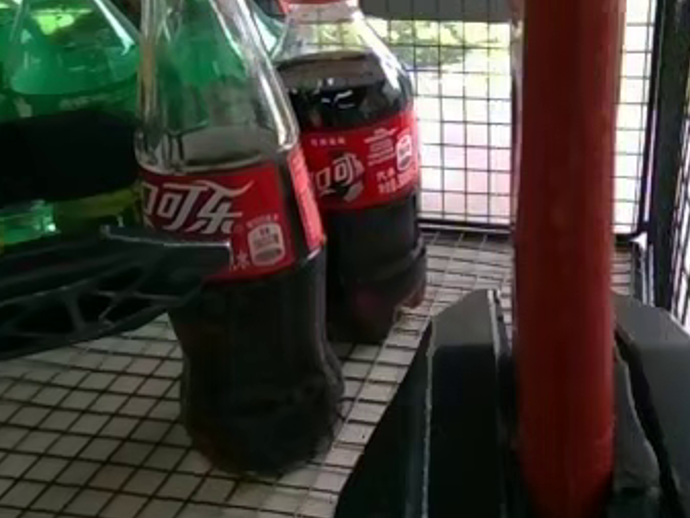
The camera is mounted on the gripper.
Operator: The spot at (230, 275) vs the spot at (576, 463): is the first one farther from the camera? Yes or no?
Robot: yes
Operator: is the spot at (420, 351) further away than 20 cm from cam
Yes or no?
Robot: no
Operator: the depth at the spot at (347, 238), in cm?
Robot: 31.1 cm
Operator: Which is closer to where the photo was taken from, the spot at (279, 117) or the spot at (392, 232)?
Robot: the spot at (279, 117)
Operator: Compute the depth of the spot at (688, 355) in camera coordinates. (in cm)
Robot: 7.2 cm
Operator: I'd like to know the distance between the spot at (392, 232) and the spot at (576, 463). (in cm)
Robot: 25.6 cm
